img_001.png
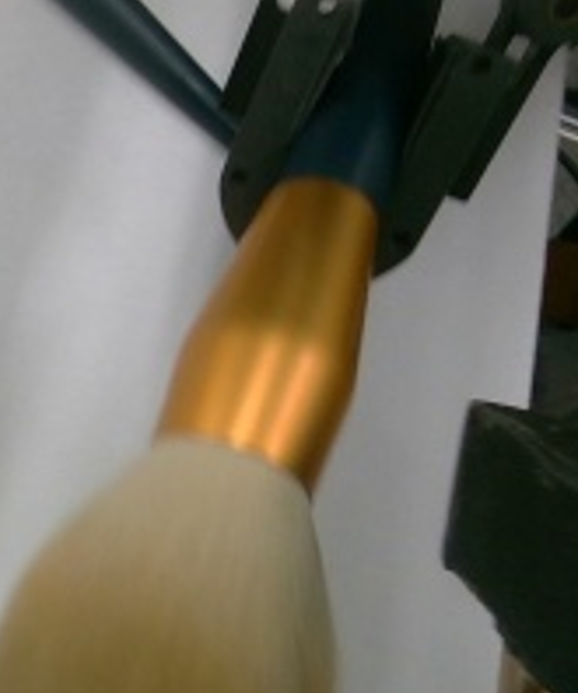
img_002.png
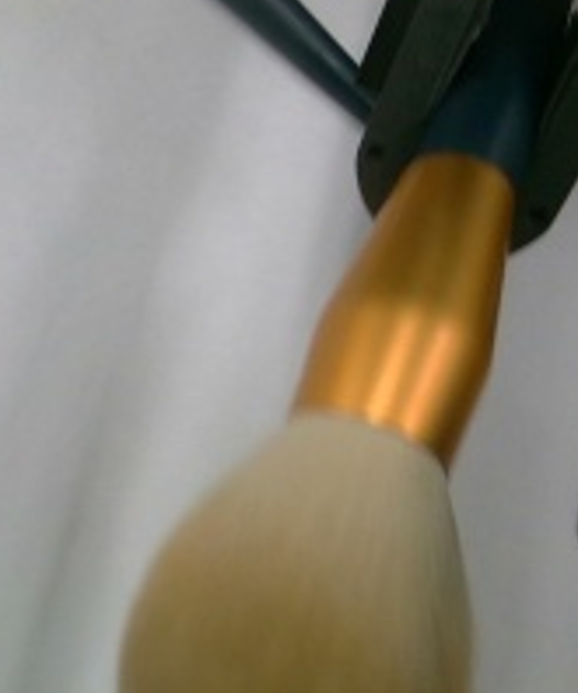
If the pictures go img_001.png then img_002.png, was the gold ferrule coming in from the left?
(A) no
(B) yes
B
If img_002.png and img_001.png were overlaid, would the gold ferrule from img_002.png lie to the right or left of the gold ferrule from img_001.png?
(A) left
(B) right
B
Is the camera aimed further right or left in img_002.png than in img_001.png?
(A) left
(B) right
A
